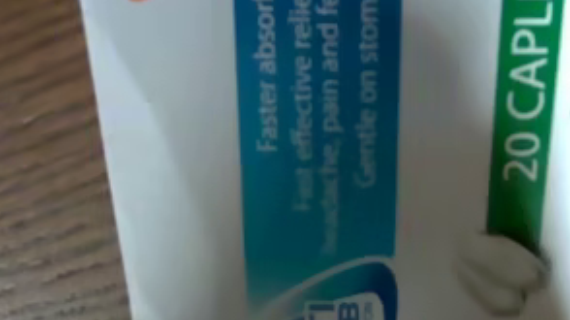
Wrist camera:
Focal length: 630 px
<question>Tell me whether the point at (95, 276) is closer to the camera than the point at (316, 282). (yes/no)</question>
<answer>No.</answer>
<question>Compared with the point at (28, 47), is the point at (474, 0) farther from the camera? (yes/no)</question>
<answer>No.</answer>
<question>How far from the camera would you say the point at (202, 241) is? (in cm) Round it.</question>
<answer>6 centimeters.</answer>
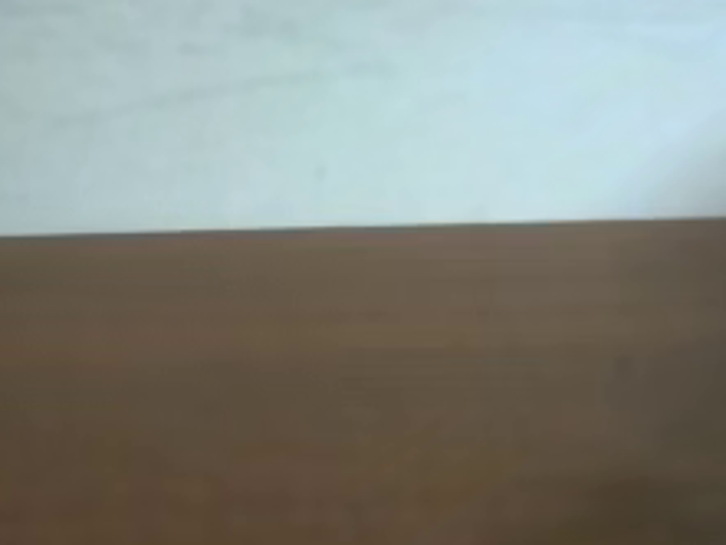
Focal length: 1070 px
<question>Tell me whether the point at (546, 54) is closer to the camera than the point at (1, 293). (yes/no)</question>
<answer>No.</answer>
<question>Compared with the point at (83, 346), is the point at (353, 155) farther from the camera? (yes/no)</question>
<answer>Yes.</answer>
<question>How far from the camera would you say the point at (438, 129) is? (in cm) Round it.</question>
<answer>64 centimeters.</answer>
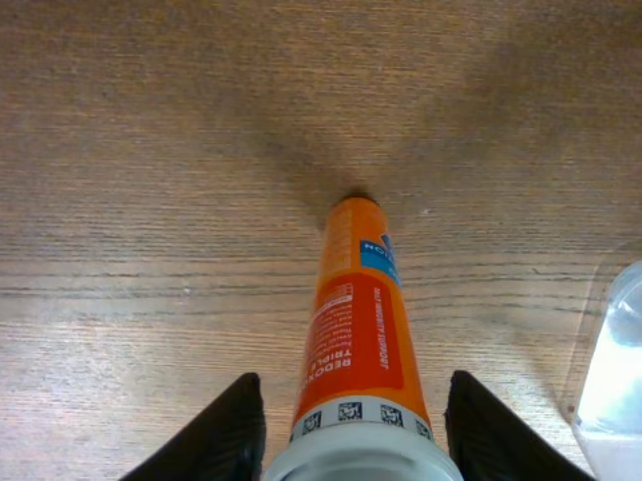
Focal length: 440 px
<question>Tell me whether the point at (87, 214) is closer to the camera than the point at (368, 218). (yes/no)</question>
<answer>No.</answer>
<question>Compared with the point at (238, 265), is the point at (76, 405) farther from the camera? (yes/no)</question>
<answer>Yes.</answer>
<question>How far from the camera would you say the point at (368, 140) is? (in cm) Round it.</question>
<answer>18 centimeters.</answer>
